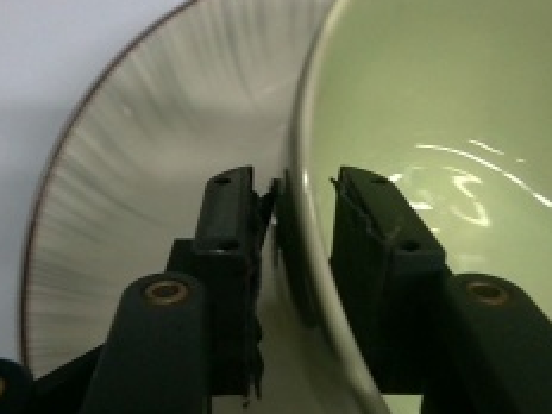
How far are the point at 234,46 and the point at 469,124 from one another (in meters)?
0.075

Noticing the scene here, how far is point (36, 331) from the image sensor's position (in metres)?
0.093

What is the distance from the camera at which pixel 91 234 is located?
11.0 cm

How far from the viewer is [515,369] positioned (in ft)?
0.190

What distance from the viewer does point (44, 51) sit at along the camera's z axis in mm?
142

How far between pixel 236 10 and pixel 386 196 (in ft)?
0.234

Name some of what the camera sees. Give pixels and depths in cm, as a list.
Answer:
- bowl (515, 124): 15.8 cm
- plate (148, 148): 12.4 cm

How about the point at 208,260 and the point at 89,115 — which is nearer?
the point at 208,260

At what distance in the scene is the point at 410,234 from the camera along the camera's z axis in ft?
0.258

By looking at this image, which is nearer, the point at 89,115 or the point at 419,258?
the point at 419,258

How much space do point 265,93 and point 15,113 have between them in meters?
0.068

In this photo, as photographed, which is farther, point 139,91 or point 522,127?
point 522,127

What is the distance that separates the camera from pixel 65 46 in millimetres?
144

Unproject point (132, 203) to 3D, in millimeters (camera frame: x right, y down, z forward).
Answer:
(-34, -1, 120)

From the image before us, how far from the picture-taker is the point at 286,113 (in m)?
0.148

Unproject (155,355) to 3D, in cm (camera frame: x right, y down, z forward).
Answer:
(-1.4, 1.7, 5.8)

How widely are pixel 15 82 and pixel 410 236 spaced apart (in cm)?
11.6

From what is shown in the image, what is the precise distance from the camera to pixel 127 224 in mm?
119
